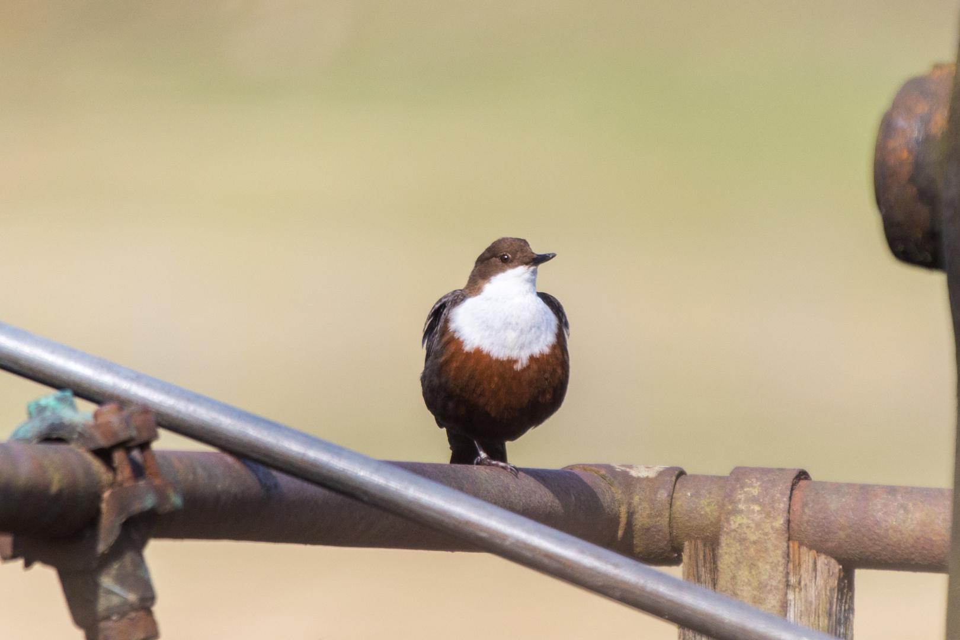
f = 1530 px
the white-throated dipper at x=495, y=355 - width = 8.8 cm
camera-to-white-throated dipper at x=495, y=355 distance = 88.9 cm
